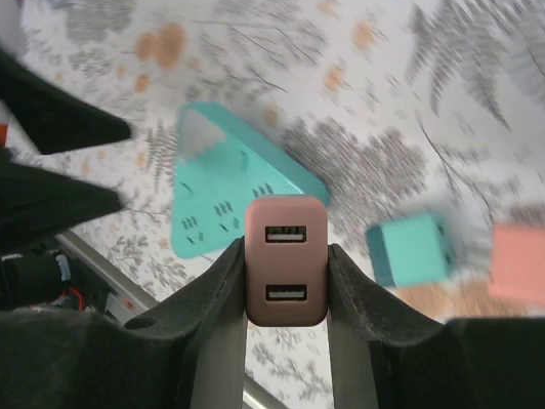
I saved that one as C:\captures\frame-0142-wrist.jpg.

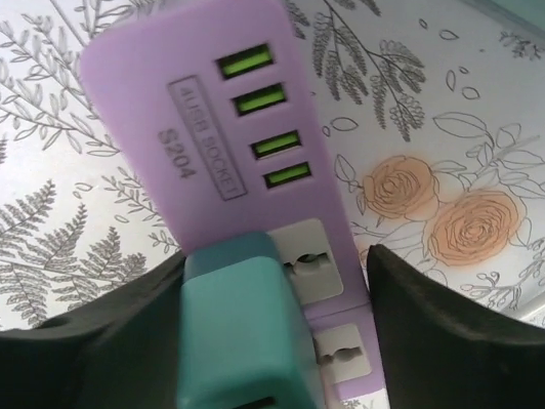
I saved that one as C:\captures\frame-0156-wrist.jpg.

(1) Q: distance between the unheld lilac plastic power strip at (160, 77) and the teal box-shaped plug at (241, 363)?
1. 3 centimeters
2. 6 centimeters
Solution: 2
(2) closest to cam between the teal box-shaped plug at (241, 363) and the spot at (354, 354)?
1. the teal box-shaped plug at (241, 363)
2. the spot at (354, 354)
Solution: 1
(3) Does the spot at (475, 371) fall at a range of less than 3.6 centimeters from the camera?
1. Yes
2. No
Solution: 2
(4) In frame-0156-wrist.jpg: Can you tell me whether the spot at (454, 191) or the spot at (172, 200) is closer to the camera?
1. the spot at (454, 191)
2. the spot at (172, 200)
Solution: 2
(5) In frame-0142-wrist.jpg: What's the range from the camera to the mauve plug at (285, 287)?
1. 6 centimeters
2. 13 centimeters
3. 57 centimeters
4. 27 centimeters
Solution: 2
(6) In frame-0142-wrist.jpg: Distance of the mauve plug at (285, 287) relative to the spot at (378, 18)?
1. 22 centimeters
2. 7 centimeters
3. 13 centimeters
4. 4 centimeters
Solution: 1
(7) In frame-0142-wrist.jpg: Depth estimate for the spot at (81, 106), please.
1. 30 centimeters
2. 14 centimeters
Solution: 1
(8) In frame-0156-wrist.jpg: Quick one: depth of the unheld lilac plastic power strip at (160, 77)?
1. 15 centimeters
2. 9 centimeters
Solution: 2
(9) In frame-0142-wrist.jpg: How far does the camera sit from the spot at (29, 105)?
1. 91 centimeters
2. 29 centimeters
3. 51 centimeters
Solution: 2
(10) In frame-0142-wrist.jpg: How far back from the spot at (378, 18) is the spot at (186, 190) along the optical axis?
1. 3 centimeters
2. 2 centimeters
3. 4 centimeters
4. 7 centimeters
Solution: 4
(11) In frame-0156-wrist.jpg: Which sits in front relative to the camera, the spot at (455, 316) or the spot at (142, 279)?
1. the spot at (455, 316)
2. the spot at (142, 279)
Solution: 1
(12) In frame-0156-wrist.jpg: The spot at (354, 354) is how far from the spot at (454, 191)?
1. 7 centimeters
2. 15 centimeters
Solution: 1
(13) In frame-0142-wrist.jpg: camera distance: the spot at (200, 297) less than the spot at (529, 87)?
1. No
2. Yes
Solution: 2
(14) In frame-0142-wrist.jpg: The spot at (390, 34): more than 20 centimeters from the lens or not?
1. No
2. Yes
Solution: 2
